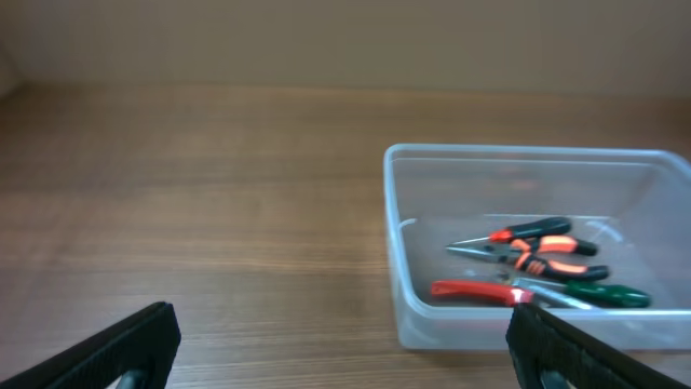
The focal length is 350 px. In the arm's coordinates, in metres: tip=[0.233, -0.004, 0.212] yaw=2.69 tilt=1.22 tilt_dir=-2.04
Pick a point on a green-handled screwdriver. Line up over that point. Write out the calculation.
Green-handled screwdriver: pixel (620, 296)
Spot straight below the gripper: below the picture
Gap right in the picture ≈ 0.276 m
Gap up in the picture ≈ 0.123 m
Picture right, in the arm's axes = (cos(yaw), sin(yaw)) = (cos(2.69), sin(2.69)) = (-0.900, 0.436)
Picture up, in the arm's axes = (-sin(yaw), cos(yaw)) = (-0.436, -0.900)
Move = gap right * picture right + gap up * picture up = 0.276 * (-0.900, 0.436) + 0.123 * (-0.436, -0.900) = (-0.302, 0.010) m
Target = tip + move = (0.233, -0.004) + (-0.302, 0.010) = (-0.069, 0.006) m
Distance to move = sqrt((-0.302)^2 + 0.010^2) = 0.302 m
Lined up before the move (within 0.02 m)? 0.302 >= 0.02, so no
